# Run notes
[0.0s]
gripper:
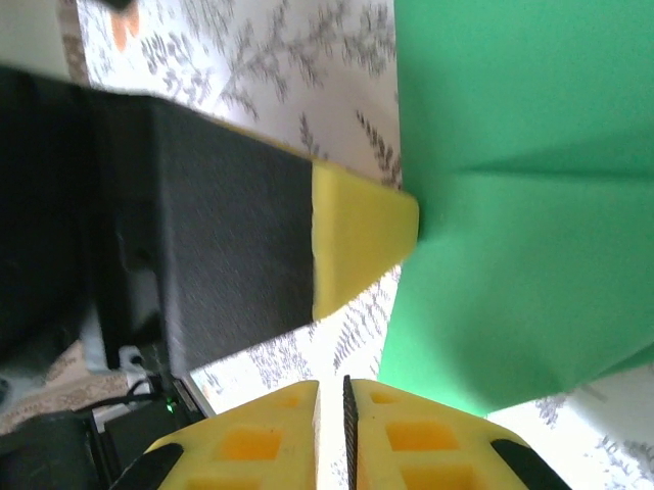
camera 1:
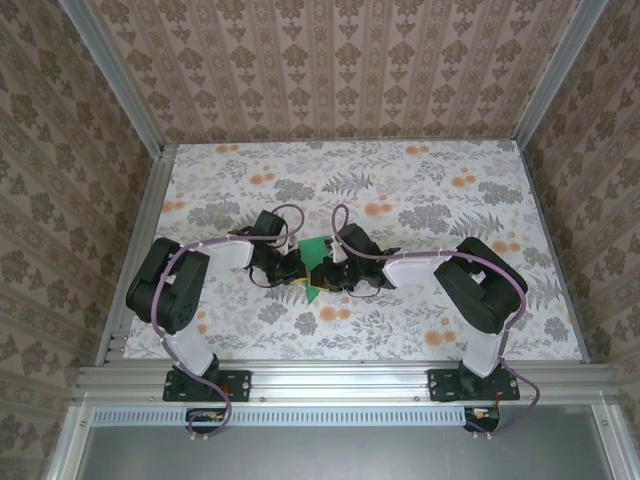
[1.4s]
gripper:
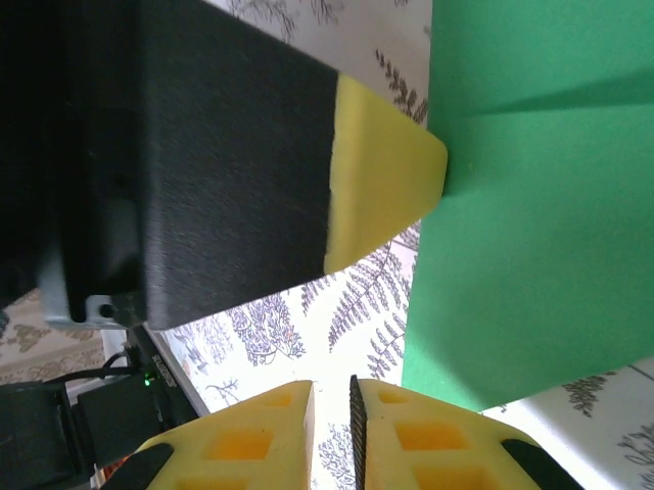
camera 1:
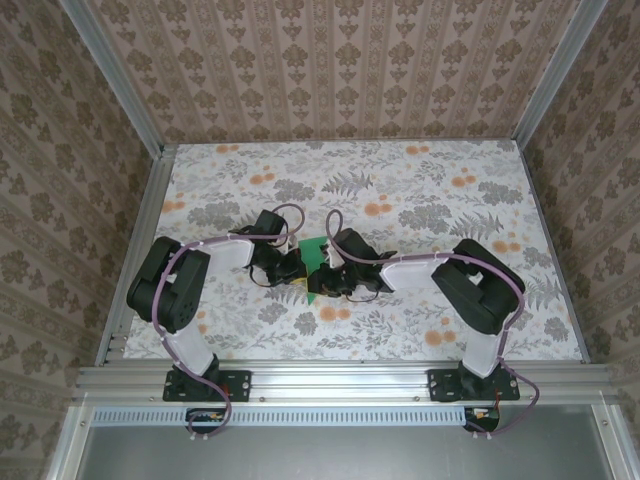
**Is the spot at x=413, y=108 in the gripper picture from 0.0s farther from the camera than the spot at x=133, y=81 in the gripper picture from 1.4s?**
yes

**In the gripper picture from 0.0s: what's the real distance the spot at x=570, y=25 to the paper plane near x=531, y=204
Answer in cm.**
3.5 cm

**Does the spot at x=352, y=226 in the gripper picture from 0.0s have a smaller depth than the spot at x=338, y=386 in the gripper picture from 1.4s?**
yes

